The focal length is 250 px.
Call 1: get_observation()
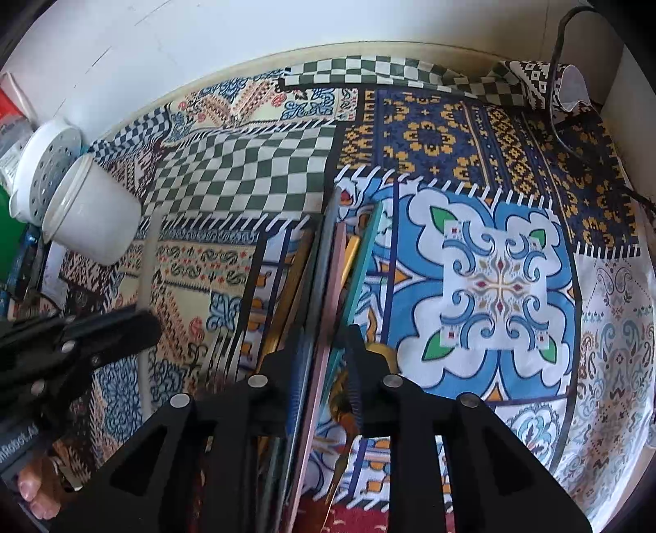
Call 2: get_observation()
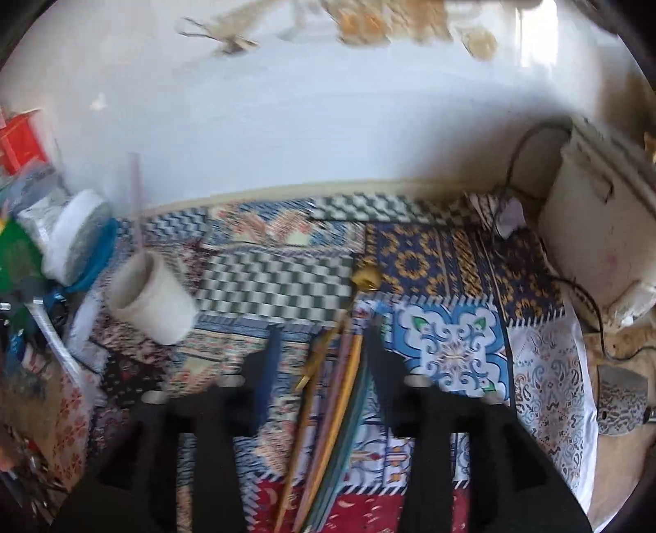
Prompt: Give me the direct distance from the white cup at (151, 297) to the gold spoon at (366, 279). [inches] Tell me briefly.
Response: Straight line: 9.4 in.

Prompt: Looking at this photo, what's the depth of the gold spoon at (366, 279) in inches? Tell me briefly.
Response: Somewhere near 11.5 in.

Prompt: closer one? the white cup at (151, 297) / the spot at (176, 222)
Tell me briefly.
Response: the white cup at (151, 297)

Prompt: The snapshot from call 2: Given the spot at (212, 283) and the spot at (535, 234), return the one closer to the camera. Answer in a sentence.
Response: It's the spot at (535, 234).

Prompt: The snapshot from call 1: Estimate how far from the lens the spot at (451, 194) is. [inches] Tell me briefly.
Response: 5.7 in, roughly.

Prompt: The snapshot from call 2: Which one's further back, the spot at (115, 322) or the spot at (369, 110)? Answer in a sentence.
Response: The spot at (115, 322) is the more distant one.

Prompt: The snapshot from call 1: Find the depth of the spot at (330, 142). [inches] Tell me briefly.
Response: 7.1 in.

